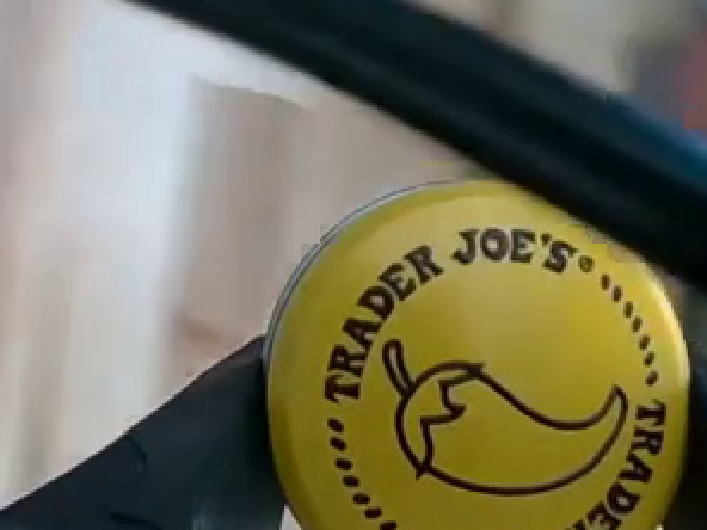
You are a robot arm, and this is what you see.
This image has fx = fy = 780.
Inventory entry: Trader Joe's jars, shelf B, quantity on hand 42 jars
Camera-to-yellow-lidded jar @ 478,399 range? Use a full sentence.
=> Seen from the camera, the yellow-lidded jar @ 478,399 lies at a depth of 84 millimeters.
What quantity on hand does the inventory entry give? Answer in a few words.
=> 42 jars
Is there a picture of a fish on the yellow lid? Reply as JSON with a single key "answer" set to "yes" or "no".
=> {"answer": "no"}
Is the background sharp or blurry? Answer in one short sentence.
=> The background is blurry.
Give an estimate of the distance between the yellow-lidded jar @ 478,399 and the spot at 701,44. Use a full sentence.
=> The real-world distance between the yellow-lidded jar @ 478,399 and the spot at 701,44 is approximately 247 millimeters.
Less than 50 millimeters from the camera: is that where the spot at 323,392 is? Write 1 for yes and 0 for no.
=> 0
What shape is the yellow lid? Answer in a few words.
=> Round
